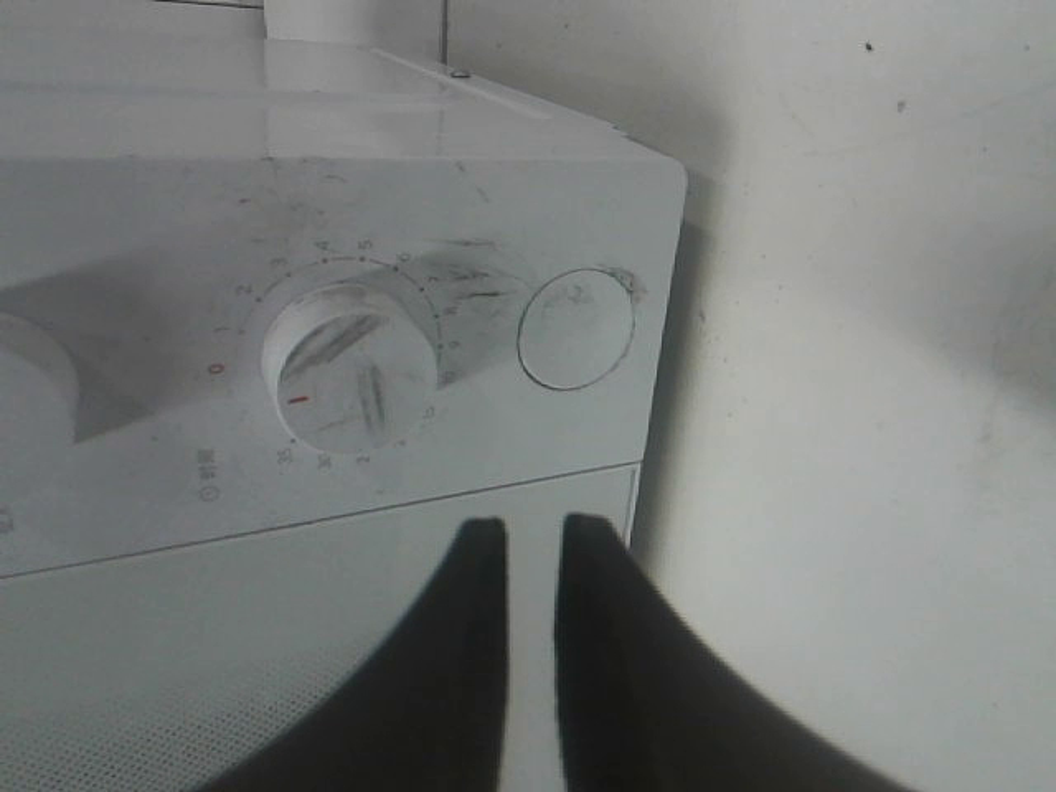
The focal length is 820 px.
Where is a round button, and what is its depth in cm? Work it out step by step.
Position in the image: (576, 327)
Endpoints: (530, 375), (621, 284)
Size in pixels = sqrt((621 - 530)**2 + (375 - 284)**2) = 129 px
Actual size ~ 3.5 cm
Depth = focal length * actual size / size in pixels = 820 * 3.5 / 129 = 22.2 cm
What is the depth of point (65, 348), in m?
0.17
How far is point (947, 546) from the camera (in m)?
0.18
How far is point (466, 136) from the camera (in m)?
0.22
